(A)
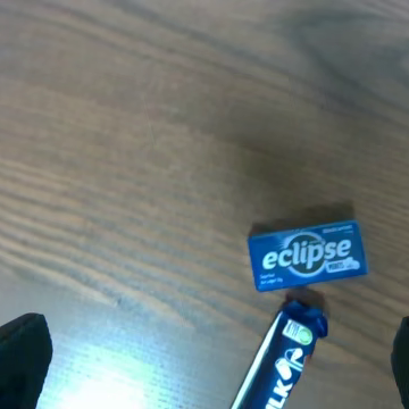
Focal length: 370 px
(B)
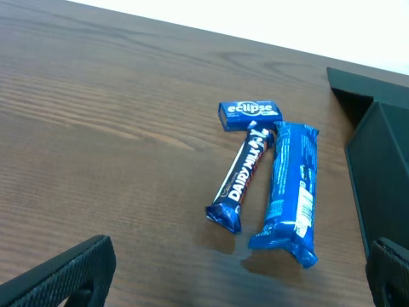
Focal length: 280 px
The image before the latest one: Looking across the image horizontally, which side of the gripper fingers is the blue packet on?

right

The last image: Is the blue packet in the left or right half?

right

